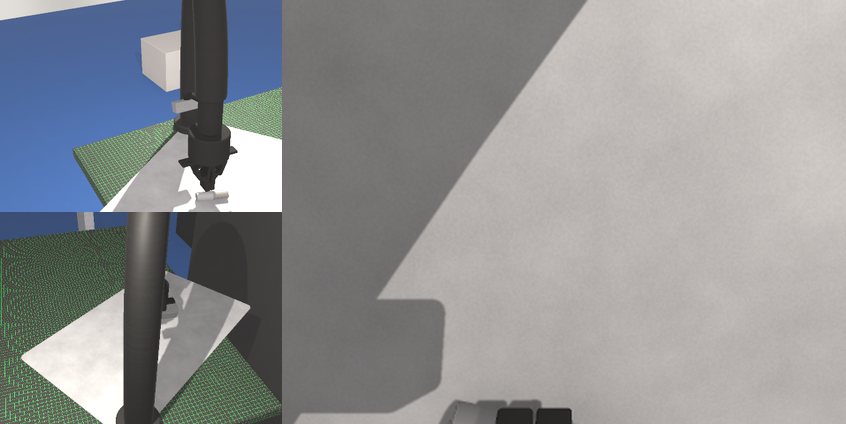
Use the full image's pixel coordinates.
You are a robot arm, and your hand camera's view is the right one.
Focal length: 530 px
Measured from the camera, point (515, 364) is 167 millimeters away.
In this image, the depth of point (474, 423) is roughly 158 millimeters.
Point (474, 423) lies at a distance from point (671, 155) of about 98 millimeters.
The distance from the camera to point (606, 56) comes out to 139 millimeters.
As far as I can tell, point (660, 287) is 158 millimeters from the camera.
From the viewpoint of this photo, point (574, 229) is 153 millimeters away.
